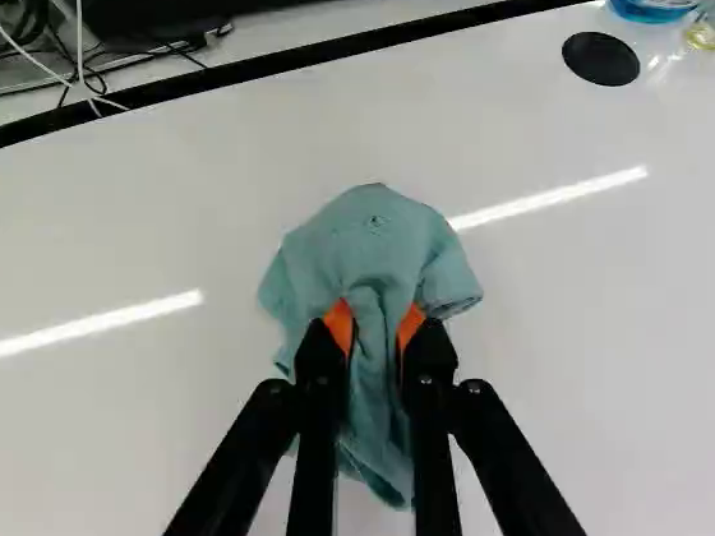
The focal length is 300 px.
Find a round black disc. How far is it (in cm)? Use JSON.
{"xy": [599, 58], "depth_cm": 34.8}
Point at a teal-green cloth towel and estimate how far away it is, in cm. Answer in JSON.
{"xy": [378, 249], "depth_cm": 13.7}
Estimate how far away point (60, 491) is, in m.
0.20
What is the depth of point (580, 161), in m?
0.30
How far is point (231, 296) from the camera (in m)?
0.25
